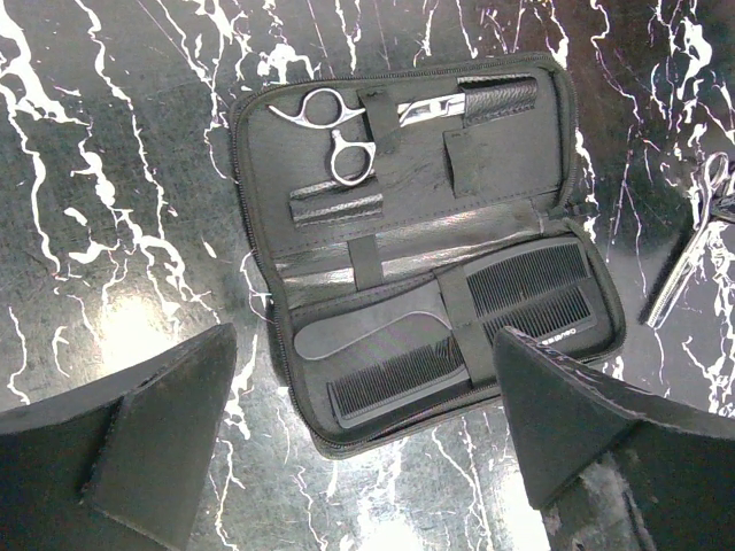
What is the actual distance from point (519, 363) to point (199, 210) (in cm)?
19.7

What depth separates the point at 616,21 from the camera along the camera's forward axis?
12.47 inches

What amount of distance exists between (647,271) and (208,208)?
325mm

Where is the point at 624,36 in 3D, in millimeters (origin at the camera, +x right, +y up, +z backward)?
(184, 176, -320)

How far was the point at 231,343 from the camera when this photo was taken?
0.478 ft

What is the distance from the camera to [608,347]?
0.296 meters

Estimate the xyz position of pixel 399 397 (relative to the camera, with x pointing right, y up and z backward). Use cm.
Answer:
(1.7, -6.9, -26.0)

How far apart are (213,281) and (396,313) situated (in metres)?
0.109

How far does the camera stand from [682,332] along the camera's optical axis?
0.365 metres

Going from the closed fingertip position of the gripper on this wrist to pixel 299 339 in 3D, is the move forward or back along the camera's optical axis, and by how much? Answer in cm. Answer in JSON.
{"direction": "forward", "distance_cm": 10.3}

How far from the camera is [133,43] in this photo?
234mm

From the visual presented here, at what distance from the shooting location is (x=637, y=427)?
0.072 meters

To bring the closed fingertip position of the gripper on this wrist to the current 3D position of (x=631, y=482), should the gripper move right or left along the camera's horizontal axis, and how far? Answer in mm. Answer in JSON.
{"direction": "right", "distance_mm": 45}

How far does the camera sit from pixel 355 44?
267 millimetres

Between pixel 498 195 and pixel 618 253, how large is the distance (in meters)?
0.118

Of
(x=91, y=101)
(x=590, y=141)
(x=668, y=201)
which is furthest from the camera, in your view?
(x=668, y=201)

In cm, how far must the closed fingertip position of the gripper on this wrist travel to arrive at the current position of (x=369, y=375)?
11.8

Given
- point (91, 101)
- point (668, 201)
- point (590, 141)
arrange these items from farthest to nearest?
1. point (668, 201)
2. point (590, 141)
3. point (91, 101)

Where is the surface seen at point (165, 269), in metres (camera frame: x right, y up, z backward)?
(-0.114, 0.006, -0.249)

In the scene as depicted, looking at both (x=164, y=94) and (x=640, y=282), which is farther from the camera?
(x=640, y=282)

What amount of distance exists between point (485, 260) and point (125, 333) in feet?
0.717

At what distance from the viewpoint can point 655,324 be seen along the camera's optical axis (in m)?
0.355

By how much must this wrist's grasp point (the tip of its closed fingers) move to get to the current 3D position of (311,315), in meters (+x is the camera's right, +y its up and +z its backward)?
(-0.031, -0.001, -0.112)

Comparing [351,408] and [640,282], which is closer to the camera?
[351,408]

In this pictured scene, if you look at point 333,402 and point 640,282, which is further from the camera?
point 640,282

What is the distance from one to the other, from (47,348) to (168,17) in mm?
188

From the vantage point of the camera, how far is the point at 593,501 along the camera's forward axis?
85 millimetres
